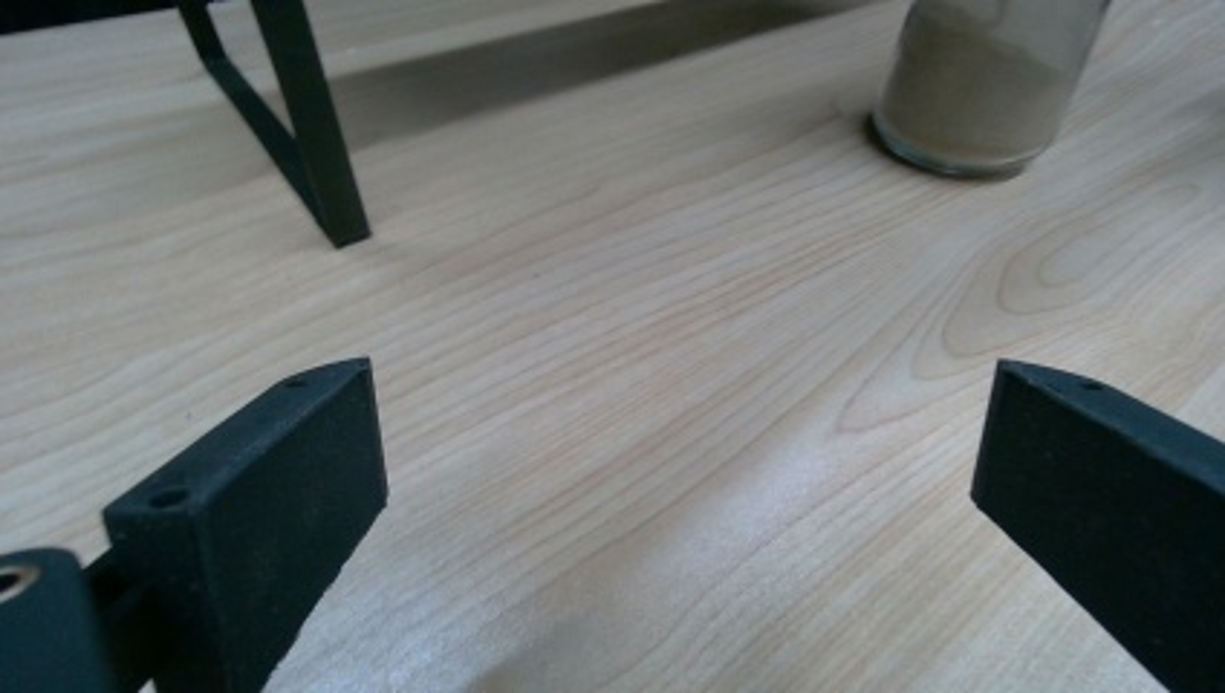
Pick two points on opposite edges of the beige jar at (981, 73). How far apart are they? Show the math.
Actual size ≈ 5.3 cm
Edge pixels: (896, 44), (1068, 103)
Size in the image = sqrt((1068 - 896)^2 + (103 - 44)^2) = 182 px
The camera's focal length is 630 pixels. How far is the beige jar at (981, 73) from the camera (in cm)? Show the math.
Depth = focal length * actual size / size in the image = 630 * 5.3 / 182 = 18.3 cm
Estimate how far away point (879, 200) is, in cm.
19.2
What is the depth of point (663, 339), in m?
0.15
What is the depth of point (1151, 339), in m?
0.15
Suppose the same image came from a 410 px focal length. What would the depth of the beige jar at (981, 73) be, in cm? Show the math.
Depth = focal length * actual size / size in the image = 410 * 5.3 / 182 = 11.9 cm
